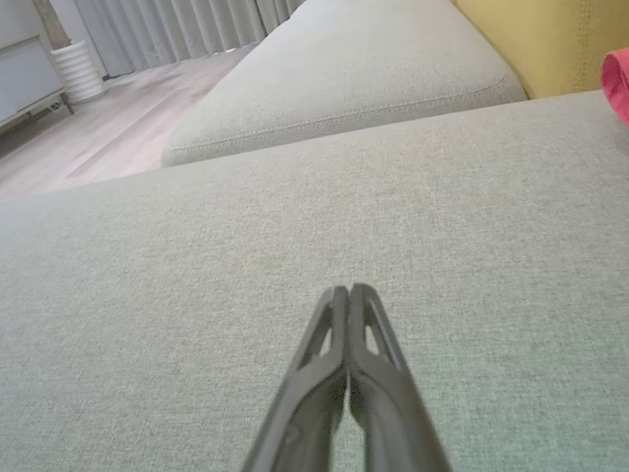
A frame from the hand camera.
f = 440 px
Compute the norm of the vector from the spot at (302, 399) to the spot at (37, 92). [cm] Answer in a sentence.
The 3D distance between the spot at (302, 399) and the spot at (37, 92) comes to 332.8 cm.
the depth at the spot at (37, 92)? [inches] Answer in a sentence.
The camera is separated from the spot at (37, 92) by 110.7 in.
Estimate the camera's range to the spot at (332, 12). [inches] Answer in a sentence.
In camera coordinates, the spot at (332, 12) has a depth of 50.6 in.
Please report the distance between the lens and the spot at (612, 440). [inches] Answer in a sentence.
Looking through the camera, the spot at (612, 440) is about 5.4 in away.
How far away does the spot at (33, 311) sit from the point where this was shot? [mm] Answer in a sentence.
From the viewpoint of this photo, the spot at (33, 311) is 291 mm away.
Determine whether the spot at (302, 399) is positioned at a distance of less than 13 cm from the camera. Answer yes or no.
Yes
